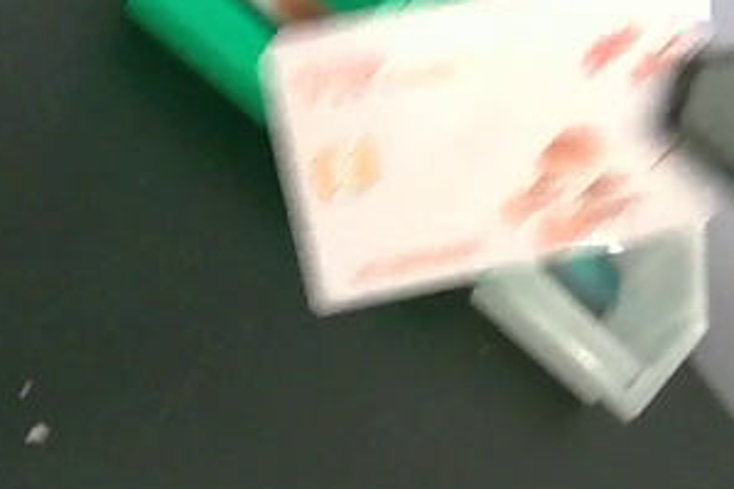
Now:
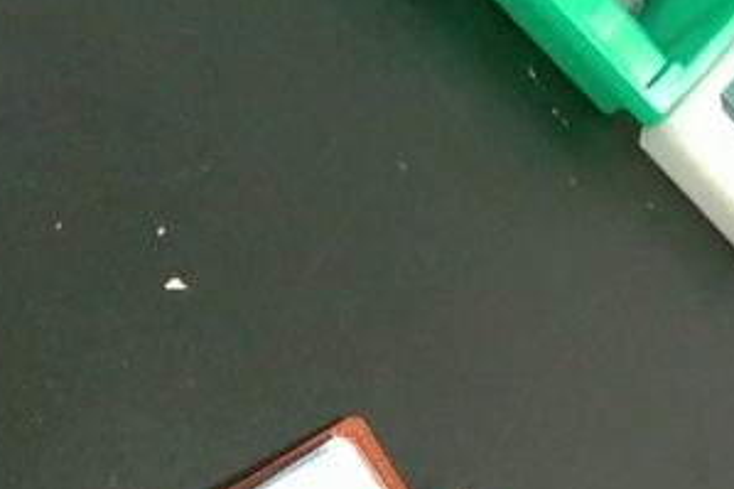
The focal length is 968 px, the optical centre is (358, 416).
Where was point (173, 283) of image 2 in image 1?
[33, 435]
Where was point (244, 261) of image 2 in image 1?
[99, 413]
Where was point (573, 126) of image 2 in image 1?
hidden
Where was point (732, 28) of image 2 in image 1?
hidden
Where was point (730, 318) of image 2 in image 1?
[561, 445]
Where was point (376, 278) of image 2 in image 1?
[221, 423]
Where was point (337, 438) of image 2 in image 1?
out of view
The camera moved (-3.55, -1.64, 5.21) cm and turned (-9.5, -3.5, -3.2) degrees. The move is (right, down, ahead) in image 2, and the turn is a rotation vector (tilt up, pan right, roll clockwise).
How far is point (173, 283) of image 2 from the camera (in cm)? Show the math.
Match in image 1: (33, 435)
Lens distortion: small
With the camera's turn undone = (33, 435) rotated by (9.5, 3.5, 3.2) degrees = (98, 258)
Disparity in x = 98 − 173 = -75 px
Pixels from centre = 98 − 358 = -260 px
Depth = (focal length × move right − pixels from centre × move ahead) ÷ disparity = (968 × (-3.55) − (-260) × 5.21) ÷ (-75) = (-3436.4 − (-1354.6)) ÷ (-75) = -2081.8 ÷ (-75) = 27.8 cm
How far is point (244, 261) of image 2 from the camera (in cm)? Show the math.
Match in image 1: (99, 413)
Lens distortion: small
With the camera's turn undone = (99, 413) rotated by (9.5, 3.5, 3.2) degrees = (163, 239)
Disparity in x = 163 − 244 = -81 px
Pixels from centre = 163 − 358 = -195 px
Depth = (focal length × move right − pixels from centre × move ahead) ÷ disparity = (968 × (-3.55) − (-195) × 5.21) ÷ (-81) = (-3436.4 − (-1015.95)) ÷ (-81) = -2420.45 ÷ (-81) = 29.9 cm
